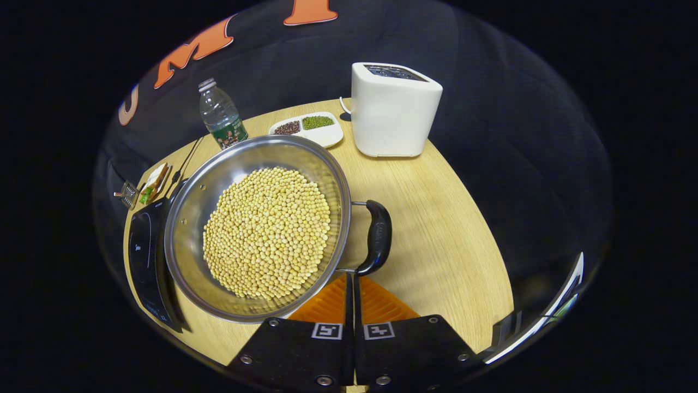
> the depth at the white toaster at pixel (x=393, y=109)? A rough figure will do.
Estimated at 194 millimeters.
> the depth at the spot at (x=438, y=218)? A rough figure will do.
Estimated at 222 millimeters.
> the depth at the spot at (x=383, y=144)? A rough figure will do.
Estimated at 246 millimeters.
> the depth at the spot at (x=437, y=248)? A rough figure will do.
Estimated at 199 millimeters.
> the depth at the spot at (x=397, y=304)? A rough figure will do.
Estimated at 87 millimeters.
> the depth at the spot at (x=434, y=246)? A rough figure will do.
Estimated at 200 millimeters.
> closer to camera: the spot at (x=480, y=293) or the spot at (x=444, y=195)?
The closer one is the spot at (x=480, y=293).
